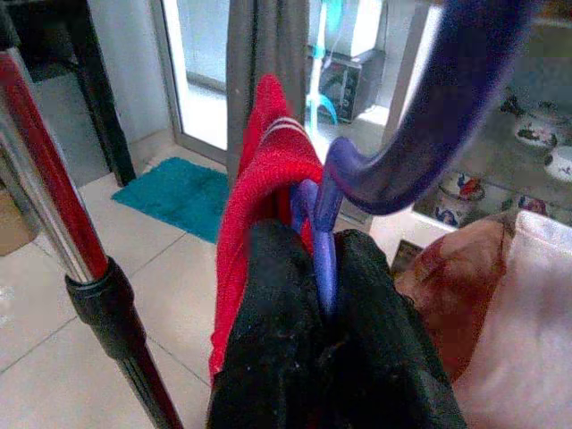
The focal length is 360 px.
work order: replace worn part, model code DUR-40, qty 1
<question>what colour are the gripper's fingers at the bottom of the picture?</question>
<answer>black</answer>
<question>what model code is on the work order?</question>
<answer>DUR-40</answer>
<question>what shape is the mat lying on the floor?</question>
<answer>roughly rectangular</answer>
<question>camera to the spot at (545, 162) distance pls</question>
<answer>56.3 cm</answer>
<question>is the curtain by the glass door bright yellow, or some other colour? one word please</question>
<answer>grey</answer>
